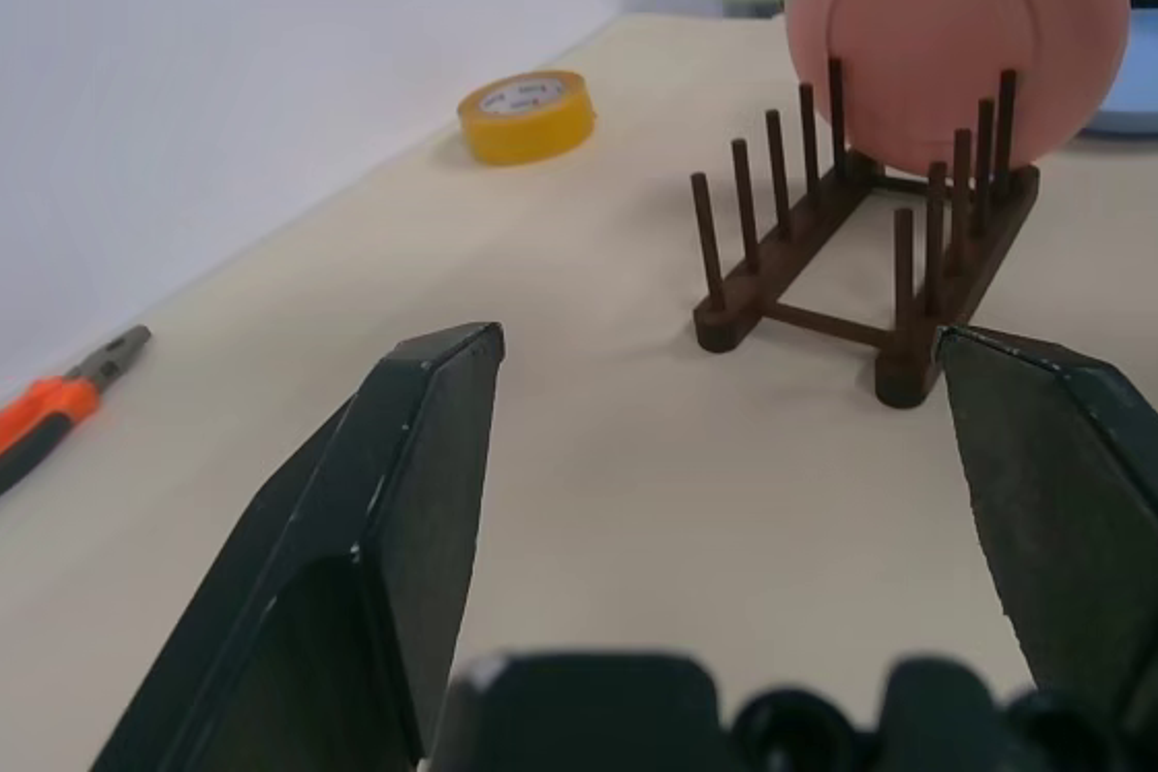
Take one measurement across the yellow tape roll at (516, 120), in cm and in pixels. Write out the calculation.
Physical size ≈ 10.2 cm
Endpoints: (462, 134), (590, 102)
Size in the image = √((590 - 462)² + (134 - 102)²) = 132 px
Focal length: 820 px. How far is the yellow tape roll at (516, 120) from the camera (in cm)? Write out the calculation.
Depth = focal length × physical size / size in the image = 820 × 10.2 / 132 = 63.4 cm
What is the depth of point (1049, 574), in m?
0.077
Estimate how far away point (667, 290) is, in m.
0.452
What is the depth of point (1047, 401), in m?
0.078
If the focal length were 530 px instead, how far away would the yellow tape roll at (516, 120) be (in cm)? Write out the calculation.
Depth = focal length × physical size / size in the image = 530 × 10.2 / 132 = 41.0 cm
